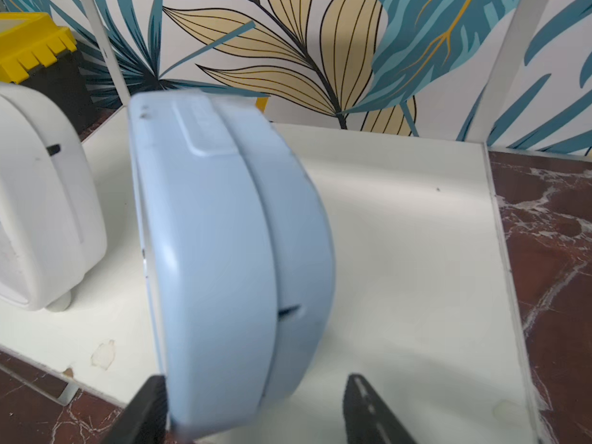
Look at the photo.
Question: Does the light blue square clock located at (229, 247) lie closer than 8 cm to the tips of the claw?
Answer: Yes

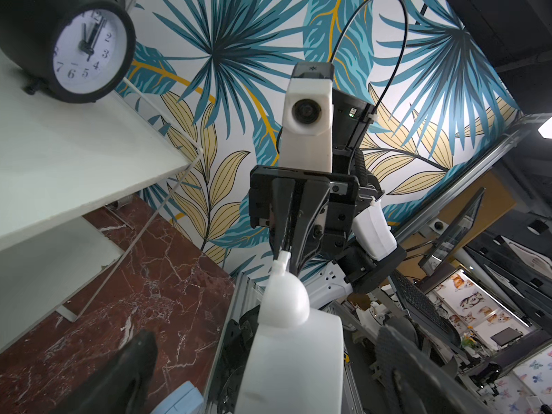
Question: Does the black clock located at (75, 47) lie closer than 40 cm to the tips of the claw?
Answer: Yes

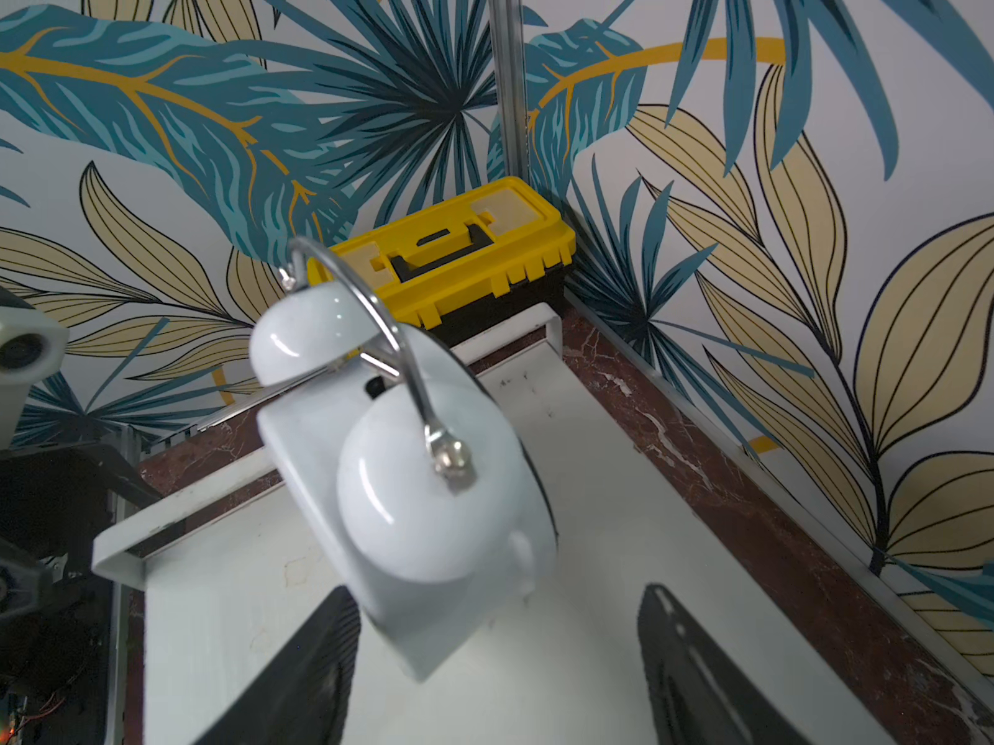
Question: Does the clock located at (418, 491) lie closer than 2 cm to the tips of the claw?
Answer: No

